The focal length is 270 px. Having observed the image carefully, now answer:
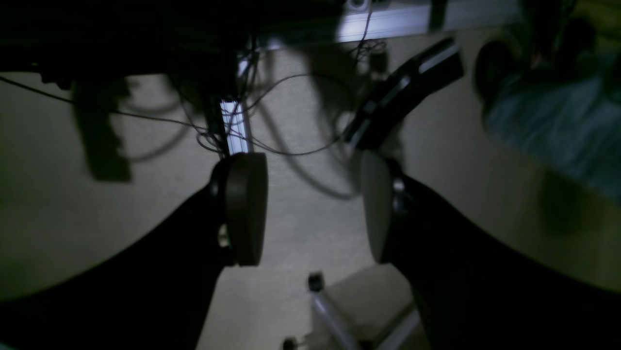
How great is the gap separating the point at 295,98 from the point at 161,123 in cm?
14.9

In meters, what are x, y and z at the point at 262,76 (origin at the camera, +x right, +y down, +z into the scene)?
(-0.053, -0.107, 0.287)

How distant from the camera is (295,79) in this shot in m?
0.288

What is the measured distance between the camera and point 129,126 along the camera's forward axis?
0.293 meters

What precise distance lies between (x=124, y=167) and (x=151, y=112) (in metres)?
0.084

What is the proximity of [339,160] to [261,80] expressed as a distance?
0.126 metres

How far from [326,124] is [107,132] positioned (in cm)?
24.8

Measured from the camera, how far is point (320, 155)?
32.0 centimetres

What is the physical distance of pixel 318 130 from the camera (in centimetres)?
31.1

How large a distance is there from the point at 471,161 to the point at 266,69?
26.5 centimetres

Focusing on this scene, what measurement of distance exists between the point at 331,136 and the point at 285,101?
0.066 metres

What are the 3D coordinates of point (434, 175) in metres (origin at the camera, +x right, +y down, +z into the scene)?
(0.154, 0.000, 0.331)

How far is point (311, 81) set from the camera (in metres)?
0.289

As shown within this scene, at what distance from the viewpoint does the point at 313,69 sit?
0.924 feet

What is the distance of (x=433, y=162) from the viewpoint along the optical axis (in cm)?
32.5

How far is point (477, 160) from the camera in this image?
32.3cm

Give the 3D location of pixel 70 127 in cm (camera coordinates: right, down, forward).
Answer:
(-27.1, -5.4, 29.6)

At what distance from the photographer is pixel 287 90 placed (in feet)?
0.960
